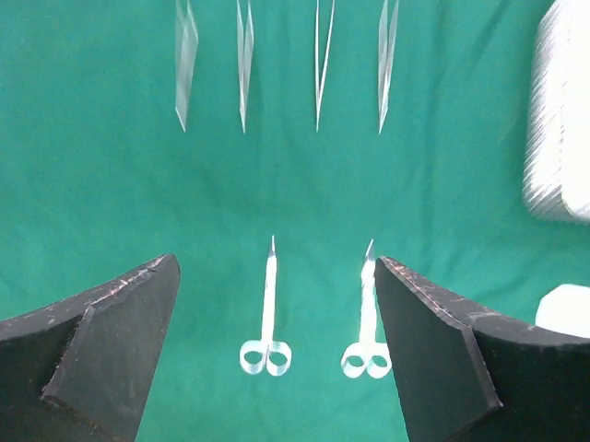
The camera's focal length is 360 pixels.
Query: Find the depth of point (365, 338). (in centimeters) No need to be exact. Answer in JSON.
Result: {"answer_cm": 39}
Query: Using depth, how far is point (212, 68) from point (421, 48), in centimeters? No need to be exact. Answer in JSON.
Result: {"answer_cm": 23}
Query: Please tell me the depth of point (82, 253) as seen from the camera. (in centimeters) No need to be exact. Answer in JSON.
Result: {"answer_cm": 39}
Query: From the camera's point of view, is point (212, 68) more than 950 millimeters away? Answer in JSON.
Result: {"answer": false}
